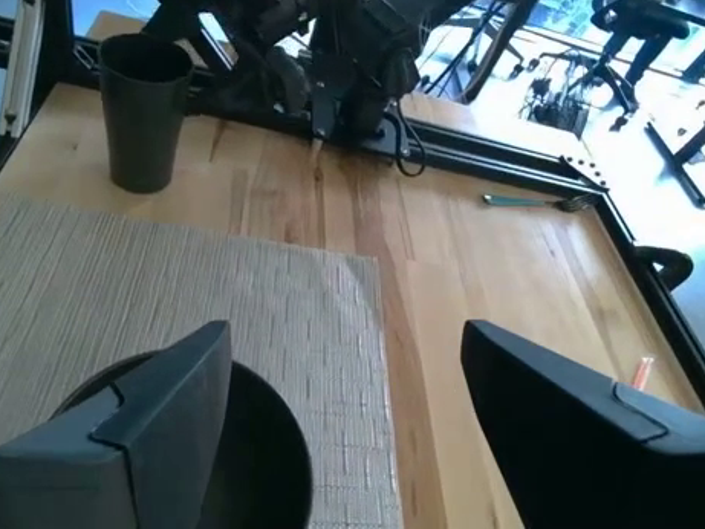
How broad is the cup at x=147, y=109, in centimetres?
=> approx. 7.1 centimetres
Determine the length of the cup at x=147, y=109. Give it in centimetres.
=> approx. 14.6 centimetres
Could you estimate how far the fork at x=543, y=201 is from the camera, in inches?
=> approx. 27.1 inches
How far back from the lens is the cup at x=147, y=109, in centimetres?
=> approx. 42.8 centimetres
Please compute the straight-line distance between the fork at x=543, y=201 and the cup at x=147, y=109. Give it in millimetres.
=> approx. 537 millimetres
